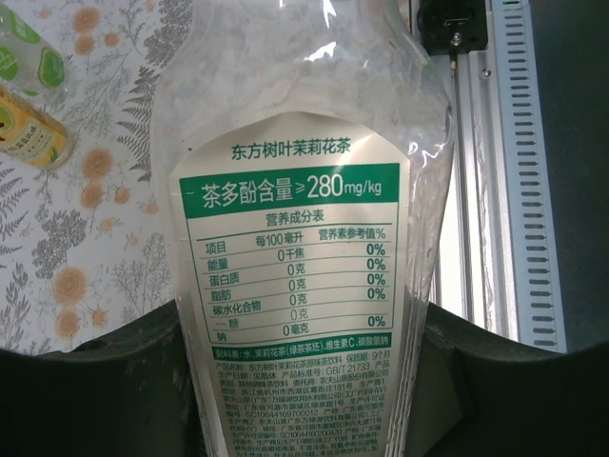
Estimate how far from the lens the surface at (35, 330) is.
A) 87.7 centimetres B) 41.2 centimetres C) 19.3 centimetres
B)
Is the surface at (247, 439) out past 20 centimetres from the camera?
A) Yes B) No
B)
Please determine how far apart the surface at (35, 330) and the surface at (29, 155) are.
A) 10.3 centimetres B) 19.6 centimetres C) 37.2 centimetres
B)
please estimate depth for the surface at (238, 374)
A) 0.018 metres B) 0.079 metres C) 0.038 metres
B)
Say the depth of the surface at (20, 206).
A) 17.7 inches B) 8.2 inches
A)
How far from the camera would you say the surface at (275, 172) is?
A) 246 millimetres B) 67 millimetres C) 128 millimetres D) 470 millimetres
B)
